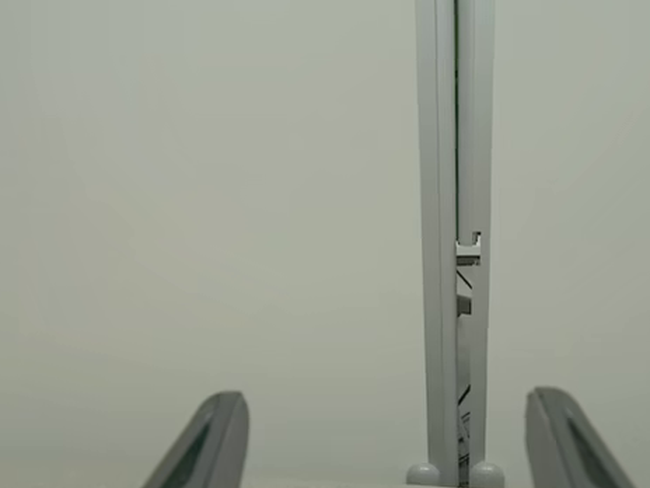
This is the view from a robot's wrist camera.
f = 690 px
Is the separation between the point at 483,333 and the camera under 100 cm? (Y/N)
Y.

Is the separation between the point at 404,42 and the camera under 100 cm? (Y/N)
Y.

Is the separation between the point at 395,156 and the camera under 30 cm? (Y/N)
N.

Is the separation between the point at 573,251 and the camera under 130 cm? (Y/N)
Y.

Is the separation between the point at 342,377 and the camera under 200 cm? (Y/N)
Y.

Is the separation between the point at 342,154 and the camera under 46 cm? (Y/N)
N.

